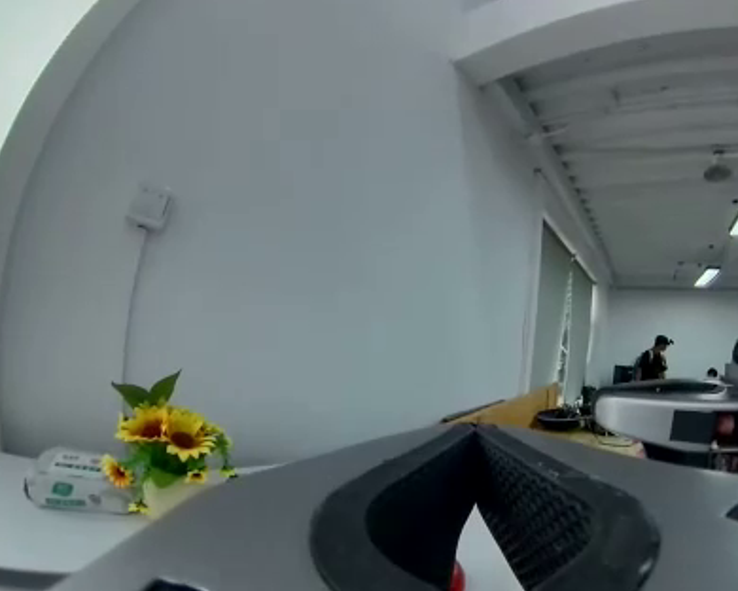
Query: Along the viewing direction, how far away is point x=254, y=347?
Options: 694 mm | 1005 mm
Result: 694 mm
Query: Along the viewing direction, how far away is point x=407, y=300?
Options: 971 mm | 1593 mm
Result: 971 mm
Query: Along the viewing direction, how far away is point x=491, y=364?
Options: 1313 mm | 736 mm | 413 mm | 231 mm
Result: 1313 mm
Query: Along the viewing direction, how far away is point x=263, y=463?
Options: 410 mm | 689 mm | 244 mm
Result: 689 mm
Query: Along the viewing direction, how far away is point x=220, y=137?
Options: 2432 mm | 611 mm | 1219 mm
Result: 611 mm
Query: Along the viewing direction, how far away is point x=701, y=124?
Options: 740 mm | 1083 mm
Result: 740 mm
Query: What is the distance between the camera and point x=498, y=29?
Options: 1729 mm | 874 mm
Result: 874 mm
Query: What is the distance between point x=254, y=347 and point x=220, y=137, measured point to point?
Options: 792 mm | 482 mm | 1304 mm
Result: 482 mm
